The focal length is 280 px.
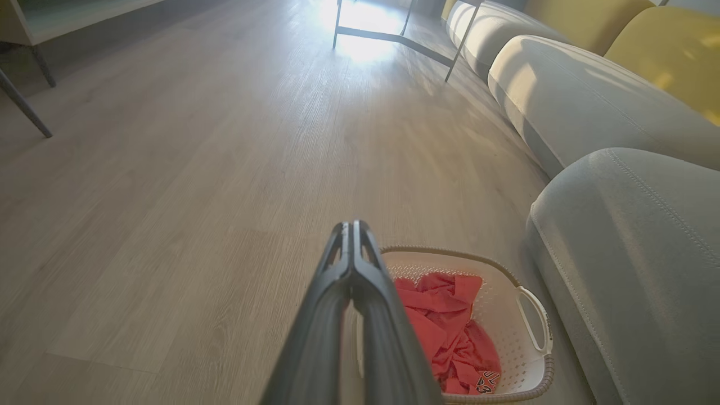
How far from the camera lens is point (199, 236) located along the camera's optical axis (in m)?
0.603

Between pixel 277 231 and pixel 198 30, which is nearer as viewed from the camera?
pixel 277 231

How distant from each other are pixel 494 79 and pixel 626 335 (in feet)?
4.681

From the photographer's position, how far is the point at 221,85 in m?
1.078

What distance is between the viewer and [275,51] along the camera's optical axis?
1432 mm

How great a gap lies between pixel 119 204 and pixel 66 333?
0.293 meters

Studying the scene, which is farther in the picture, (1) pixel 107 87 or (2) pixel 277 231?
(1) pixel 107 87

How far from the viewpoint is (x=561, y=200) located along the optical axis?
0.614m

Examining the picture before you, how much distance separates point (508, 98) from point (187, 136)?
1.396m

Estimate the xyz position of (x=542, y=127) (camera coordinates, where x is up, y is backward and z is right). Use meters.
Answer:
(0.262, -1.077, 0.736)

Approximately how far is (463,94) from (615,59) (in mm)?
839

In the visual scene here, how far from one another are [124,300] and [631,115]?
4.359 ft

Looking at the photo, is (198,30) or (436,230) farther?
(198,30)

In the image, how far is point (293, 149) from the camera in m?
0.885

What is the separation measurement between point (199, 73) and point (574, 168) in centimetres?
132.4

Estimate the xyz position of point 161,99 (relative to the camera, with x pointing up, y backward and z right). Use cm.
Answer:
(32.5, -94.0, -68.3)

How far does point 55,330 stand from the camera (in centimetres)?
42.6

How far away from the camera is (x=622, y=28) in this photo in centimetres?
147.2

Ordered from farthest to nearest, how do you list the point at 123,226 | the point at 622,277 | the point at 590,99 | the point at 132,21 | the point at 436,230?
the point at 132,21 > the point at 590,99 > the point at 436,230 > the point at 123,226 > the point at 622,277

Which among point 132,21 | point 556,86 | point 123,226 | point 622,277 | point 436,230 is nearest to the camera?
point 622,277

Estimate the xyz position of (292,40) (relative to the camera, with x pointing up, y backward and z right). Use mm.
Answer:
(888, -1587, -379)

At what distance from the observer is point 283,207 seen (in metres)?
0.707

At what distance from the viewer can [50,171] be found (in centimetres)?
64.7
